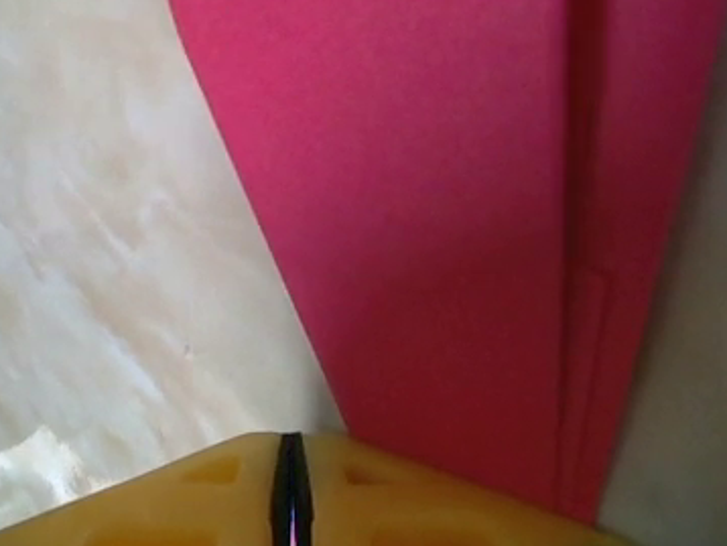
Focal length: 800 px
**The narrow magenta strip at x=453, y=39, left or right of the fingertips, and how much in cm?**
1.1 cm to the right.

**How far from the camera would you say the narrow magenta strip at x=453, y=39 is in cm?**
5.7 cm.

